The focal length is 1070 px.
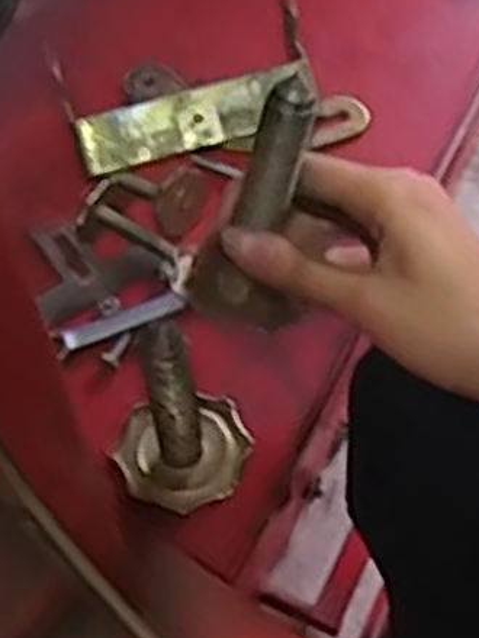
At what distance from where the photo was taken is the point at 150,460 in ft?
1.506

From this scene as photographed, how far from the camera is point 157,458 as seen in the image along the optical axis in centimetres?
45.9

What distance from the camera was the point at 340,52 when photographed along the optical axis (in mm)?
593

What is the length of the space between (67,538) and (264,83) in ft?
1.045

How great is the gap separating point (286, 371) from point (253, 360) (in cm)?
1.6

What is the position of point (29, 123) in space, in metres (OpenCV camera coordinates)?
(-0.112, -0.105, 0.570)

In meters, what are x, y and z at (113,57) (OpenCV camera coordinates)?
(-0.072, -0.149, 0.606)

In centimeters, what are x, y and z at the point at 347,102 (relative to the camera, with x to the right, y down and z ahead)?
(5.8, -11.7, 57.0)

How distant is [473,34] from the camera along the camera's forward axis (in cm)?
60.1

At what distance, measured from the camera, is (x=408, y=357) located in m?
0.386

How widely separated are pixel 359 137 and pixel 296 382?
15.3 cm

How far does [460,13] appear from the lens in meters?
0.613

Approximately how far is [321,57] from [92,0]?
0.148m

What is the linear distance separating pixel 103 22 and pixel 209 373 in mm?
250

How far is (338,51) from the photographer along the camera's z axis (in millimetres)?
594

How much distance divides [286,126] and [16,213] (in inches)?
7.94

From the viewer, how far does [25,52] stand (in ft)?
1.992

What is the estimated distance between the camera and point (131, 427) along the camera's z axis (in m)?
0.464
